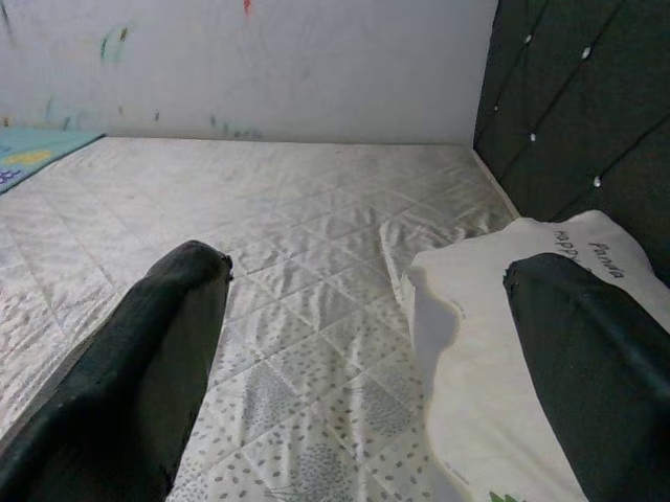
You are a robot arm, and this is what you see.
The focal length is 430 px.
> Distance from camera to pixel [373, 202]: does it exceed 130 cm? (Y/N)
N.
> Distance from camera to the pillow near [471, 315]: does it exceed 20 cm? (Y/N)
Y.
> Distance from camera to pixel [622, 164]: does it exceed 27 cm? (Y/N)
Y.
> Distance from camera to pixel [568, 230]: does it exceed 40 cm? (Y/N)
Y.
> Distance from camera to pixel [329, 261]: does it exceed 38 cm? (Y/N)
Y.
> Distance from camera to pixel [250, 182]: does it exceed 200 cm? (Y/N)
N.
